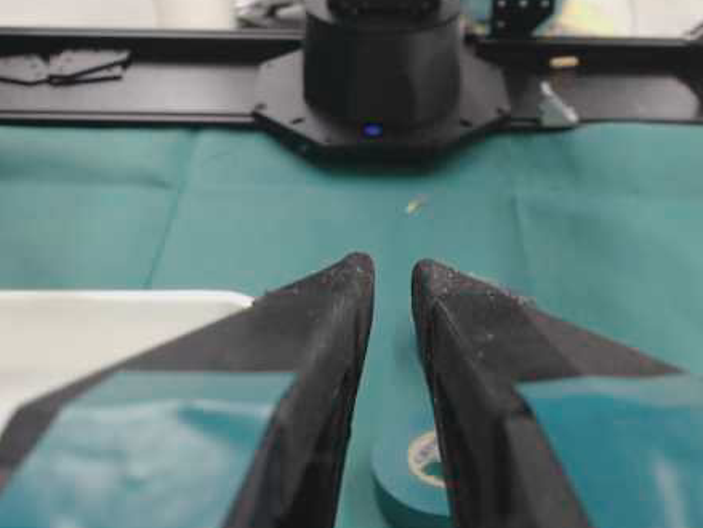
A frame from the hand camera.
The spot at pixel (489,112) is how far from the camera? (in cm) Tell me briefly.
=> Close to 79.1 cm.
What distance separates the spot at pixel (77,96) from the camera? (in cm) Tell me briefly.
=> Estimated at 85.9 cm.
Of the spot at pixel (281,472) and the spot at pixel (95,31), is the latter farther from the camera? Return a boolean.
=> true
The spot at pixel (417,511) is less than 100 cm from camera, true? Return a boolean.
=> true
What's the camera's distance to the spot at pixel (596,351)? (in cm) Tell me briefly.
=> The depth is 11.0 cm.
